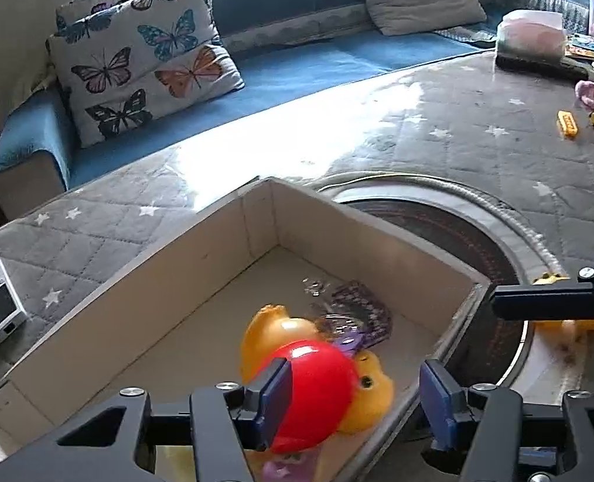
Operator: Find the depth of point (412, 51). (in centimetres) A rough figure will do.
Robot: 160
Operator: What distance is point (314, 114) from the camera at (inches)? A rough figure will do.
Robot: 22
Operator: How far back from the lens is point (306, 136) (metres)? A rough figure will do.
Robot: 0.52
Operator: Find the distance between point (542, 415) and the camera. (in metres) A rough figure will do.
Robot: 0.09
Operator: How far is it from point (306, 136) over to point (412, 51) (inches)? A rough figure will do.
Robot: 52
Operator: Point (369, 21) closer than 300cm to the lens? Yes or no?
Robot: Yes.
